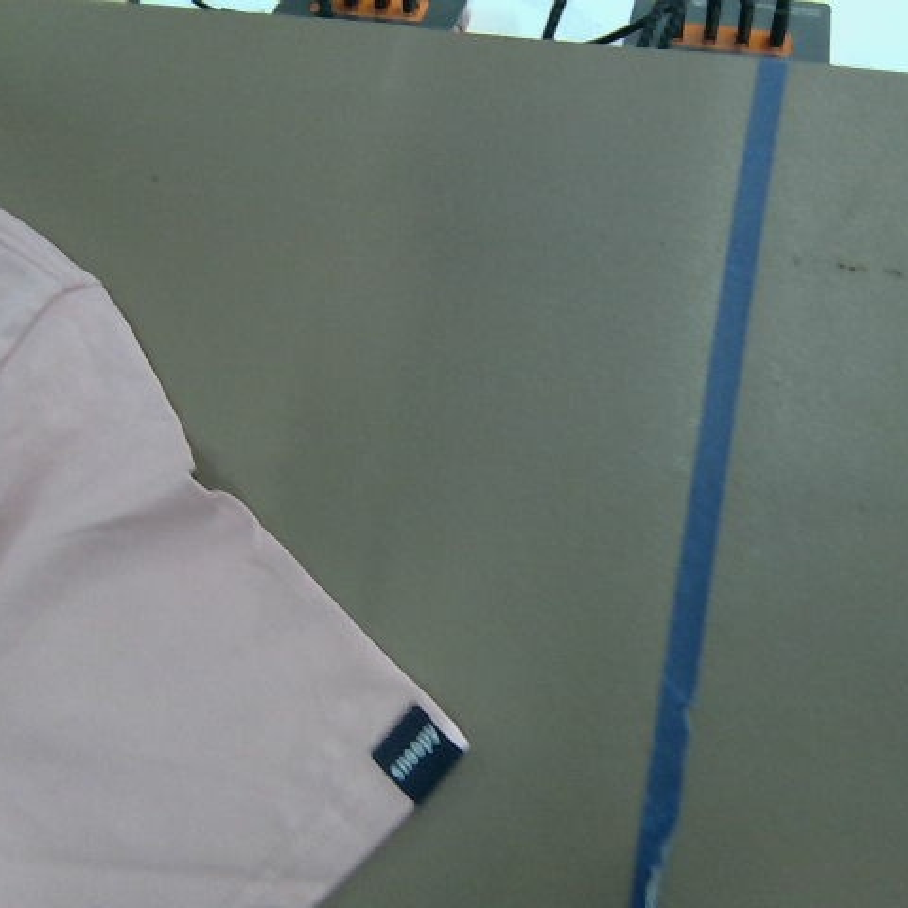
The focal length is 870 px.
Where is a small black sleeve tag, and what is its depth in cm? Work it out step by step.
Pixel: (415, 755)
Edges: (393, 780), (438, 731)
Span in pixels = sqrt((438 - 393)^2 + (780 - 731)^2) = 67 px
Physical span ≈ 1.8 cm
Distance from the camera = focal length * physical span / span in pixels = 870 * 1.8 / 67 = 23.4 cm
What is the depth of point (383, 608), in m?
0.264
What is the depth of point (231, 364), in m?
0.297
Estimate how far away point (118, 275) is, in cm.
31.3
